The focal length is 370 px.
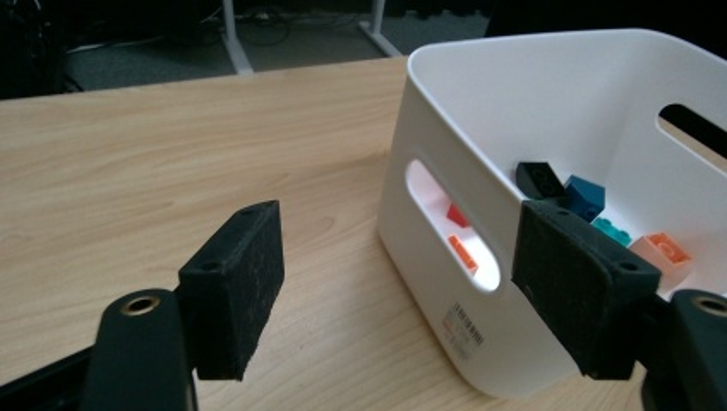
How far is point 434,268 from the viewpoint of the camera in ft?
0.718

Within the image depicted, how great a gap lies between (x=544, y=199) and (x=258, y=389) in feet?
0.883

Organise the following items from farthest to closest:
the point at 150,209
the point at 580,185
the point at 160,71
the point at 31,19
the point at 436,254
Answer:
1. the point at 160,71
2. the point at 31,19
3. the point at 580,185
4. the point at 150,209
5. the point at 436,254

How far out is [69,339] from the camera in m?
0.222

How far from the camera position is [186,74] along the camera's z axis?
1516 millimetres

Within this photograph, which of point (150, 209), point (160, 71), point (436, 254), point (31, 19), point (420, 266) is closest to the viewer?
point (436, 254)

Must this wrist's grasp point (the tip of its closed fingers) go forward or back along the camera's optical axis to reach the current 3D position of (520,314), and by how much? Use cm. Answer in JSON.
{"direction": "forward", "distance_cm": 5.1}

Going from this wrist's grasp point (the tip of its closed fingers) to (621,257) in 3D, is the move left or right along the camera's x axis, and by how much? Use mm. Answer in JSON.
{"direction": "right", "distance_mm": 38}

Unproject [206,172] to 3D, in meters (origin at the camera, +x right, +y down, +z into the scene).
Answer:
(-0.138, -0.030, 0.327)

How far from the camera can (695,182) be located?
0.300 metres

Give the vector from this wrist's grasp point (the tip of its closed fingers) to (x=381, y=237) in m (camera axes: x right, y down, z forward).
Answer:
(0.004, 0.017, 0.175)

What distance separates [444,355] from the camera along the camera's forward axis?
0.822 ft

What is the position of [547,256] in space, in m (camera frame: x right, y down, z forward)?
(0.041, 0.011, 0.084)

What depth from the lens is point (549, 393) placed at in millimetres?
243

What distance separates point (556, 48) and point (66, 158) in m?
0.403

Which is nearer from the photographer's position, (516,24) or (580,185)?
(580,185)

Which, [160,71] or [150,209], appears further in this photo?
[160,71]

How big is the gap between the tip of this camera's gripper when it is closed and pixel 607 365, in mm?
62

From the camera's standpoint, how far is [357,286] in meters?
0.275

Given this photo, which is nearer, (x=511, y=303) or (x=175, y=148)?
(x=511, y=303)

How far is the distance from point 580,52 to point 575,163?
0.123 m

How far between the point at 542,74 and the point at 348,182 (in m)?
0.182

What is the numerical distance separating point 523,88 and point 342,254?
19.2 cm

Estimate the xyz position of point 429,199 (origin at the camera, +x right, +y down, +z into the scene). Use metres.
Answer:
(0.058, -0.006, 0.330)

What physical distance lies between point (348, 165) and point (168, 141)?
169 mm

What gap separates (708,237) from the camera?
29.8 cm

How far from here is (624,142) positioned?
1.123 feet
